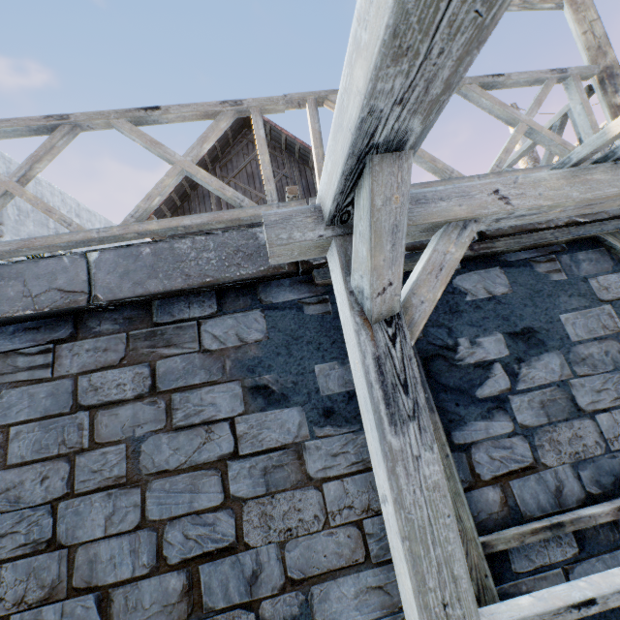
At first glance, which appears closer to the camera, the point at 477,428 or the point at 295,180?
the point at 477,428

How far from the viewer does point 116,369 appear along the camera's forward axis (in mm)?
2154

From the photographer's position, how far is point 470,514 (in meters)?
1.86

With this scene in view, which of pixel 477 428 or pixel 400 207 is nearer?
pixel 400 207

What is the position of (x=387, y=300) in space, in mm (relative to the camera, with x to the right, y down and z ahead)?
(353, -42, 1423)

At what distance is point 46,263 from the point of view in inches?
83.4

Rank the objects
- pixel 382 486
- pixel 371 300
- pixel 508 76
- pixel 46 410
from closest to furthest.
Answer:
pixel 371 300, pixel 382 486, pixel 46 410, pixel 508 76

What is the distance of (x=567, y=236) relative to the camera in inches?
102

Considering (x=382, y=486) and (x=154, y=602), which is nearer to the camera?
(x=382, y=486)

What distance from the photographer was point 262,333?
7.53ft

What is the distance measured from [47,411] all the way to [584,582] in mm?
3153

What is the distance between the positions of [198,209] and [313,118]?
6688 millimetres

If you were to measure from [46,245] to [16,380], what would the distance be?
0.94 metres

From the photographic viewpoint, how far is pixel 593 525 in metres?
1.98

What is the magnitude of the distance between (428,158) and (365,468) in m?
2.47

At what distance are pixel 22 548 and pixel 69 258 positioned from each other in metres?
1.77

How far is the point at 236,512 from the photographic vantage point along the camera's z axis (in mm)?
1904

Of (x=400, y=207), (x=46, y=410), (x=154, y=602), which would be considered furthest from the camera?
(x=46, y=410)

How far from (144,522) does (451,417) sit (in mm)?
2075

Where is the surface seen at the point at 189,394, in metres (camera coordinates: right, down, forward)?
(-0.83, 0.58, 2.12)

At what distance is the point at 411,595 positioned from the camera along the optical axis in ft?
4.35

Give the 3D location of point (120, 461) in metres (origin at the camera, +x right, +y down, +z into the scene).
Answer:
(-1.20, 0.96, 1.97)

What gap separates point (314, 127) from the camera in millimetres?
2564
